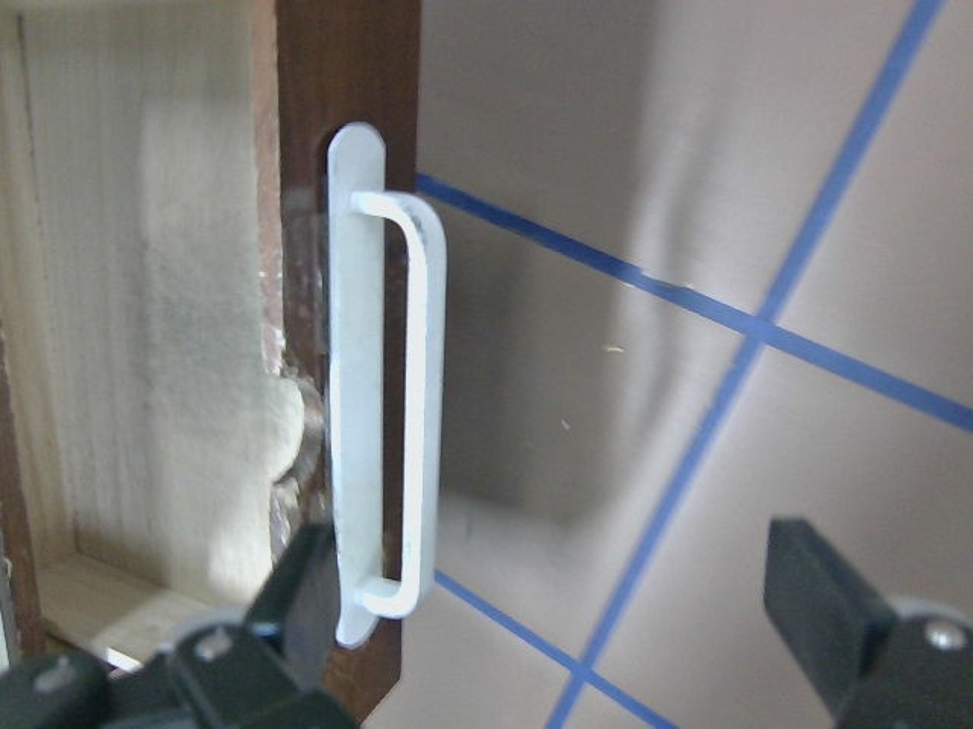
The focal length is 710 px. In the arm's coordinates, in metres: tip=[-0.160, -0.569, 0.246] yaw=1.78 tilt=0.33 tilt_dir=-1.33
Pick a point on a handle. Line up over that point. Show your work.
Handle: pixel (358, 426)
Going straight down, the gripper lands at: (672, 344)
Offset right in the picture: about -0.078 m
Offset up in the picture: about 0.004 m
Picture right, in the arm's axes = (cos(yaw), sin(yaw)) = (cos(1.78), sin(1.78)) = (-0.208, 0.978)
Picture up, in the arm's axes = (-sin(yaw), cos(yaw)) = (-0.978, -0.208)
Move = offset right * picture right + offset up * picture up = -0.078 * (-0.208, 0.978) + 0.004 * (-0.978, -0.208) = (0.012, -0.077) m
Target = tip + move = (-0.160, -0.569) + (0.012, -0.077) = (-0.148, -0.646) m
Distance to move = sqrt(0.012^2 + (-0.077)^2) = 0.078 m
Lined up before moving (within 0.02 m)? 0.078 >= 0.02, so no
